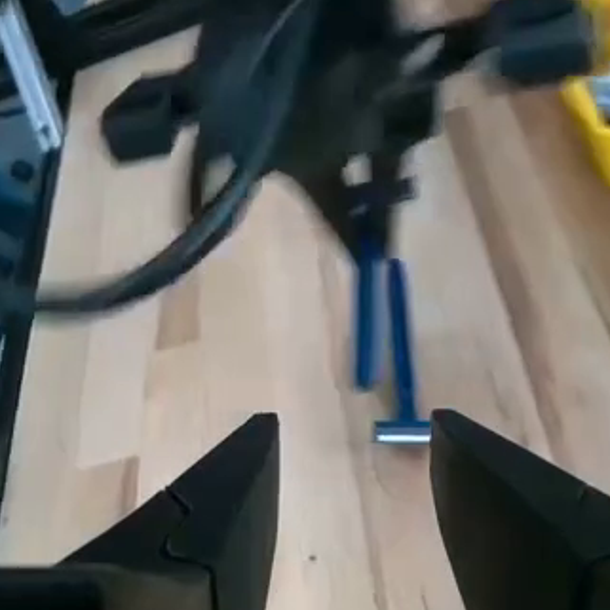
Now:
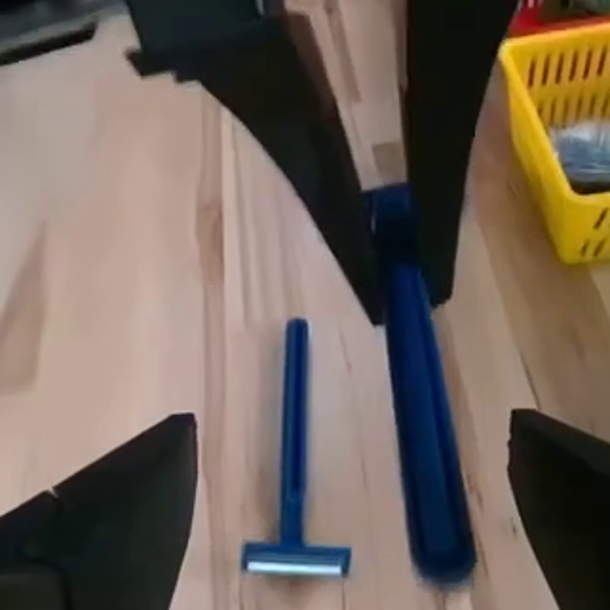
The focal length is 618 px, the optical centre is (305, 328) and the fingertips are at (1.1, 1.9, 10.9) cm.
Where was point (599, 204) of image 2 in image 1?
out of view
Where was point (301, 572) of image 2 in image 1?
[416, 441]
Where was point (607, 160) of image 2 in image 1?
out of view
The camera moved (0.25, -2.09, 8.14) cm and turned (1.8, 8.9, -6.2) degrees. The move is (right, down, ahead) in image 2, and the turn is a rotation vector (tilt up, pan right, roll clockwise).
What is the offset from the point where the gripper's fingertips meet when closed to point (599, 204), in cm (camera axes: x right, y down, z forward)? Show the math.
In image 1: out of view, so can't triangulate
Depth by eye ≈ 24.4 cm
Right of the camera = (x - centre x) * depth / focal length = (599 - 305) * 24.4 / 618 = 11.6 cm
Down from the camera = (y - centre y) * depth / focal length = (204 - 328) * 24.4 / 618 = -4.9 cm
From the fingertips = (right, down, depth) - fingertips = (11.6, -4.9, 24.4) - (1.1, 1.9, 10.9) = (10.5, -6.8, 13.5) cm
Between the fingers? no
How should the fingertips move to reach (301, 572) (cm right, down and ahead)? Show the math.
In image 1: (416, 441)
Lens distortion: small
With the camera's turn undone = (416, 441) rotated by (-1.8, -8.9, 6.2) degrees = (306, 466)
Parallax in y = 466 - 572 = -106 px
Pixels from centre = 466 - 328 = 138 px
Depth = (focal length * move down - pixels from centre * move ahead) / parallax = (618 * (-2.09) - 138 * 8.14) / (-106) = (-1291.62 - 1123.32) / (-106) = -2414.94 / (-106) = 22.8 cm
Right of the camera = (x - centre x) * depth / focal length = (301 - 305) * 22.8 / 618 = -0.1 cm
Down from the camera = (y - centre y) * depth / focal length = (572 - 328) * 22.8 / 618 = 9.0 cm
From the fingertips = (right, down, depth) - fingertips = (-0.1, 9.0, 22.8) - (1.1, 1.9, 10.9) = (-1.2, 7.1, 11.9) cm
Between the fingers? no
